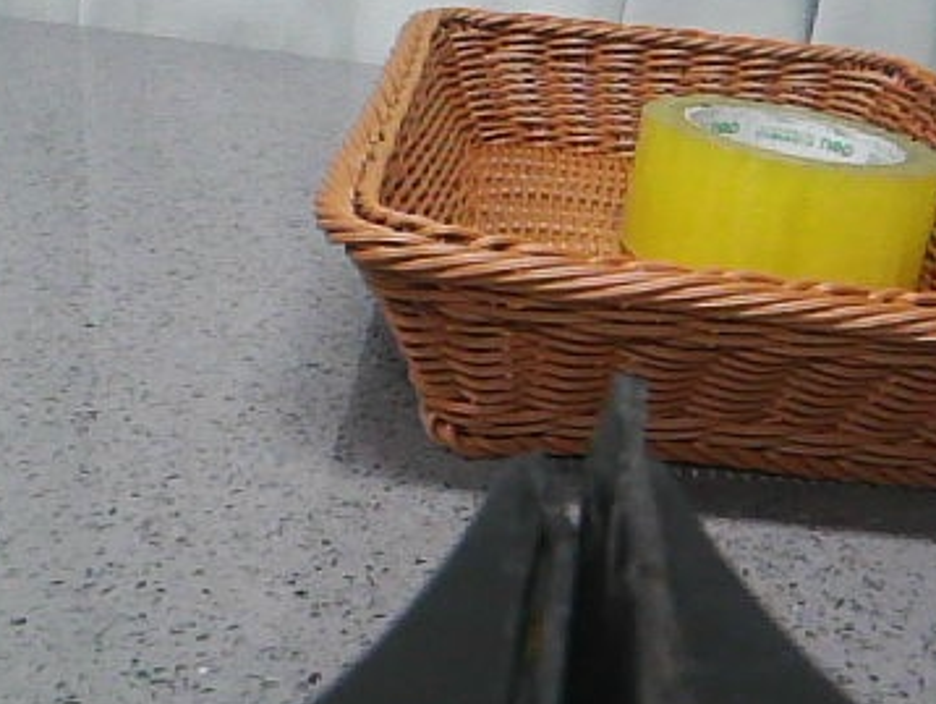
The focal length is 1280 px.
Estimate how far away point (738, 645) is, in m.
0.084
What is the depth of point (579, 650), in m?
0.105
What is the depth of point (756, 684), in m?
0.079
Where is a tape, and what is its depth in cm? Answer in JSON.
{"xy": [764, 187], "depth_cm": 41.4}
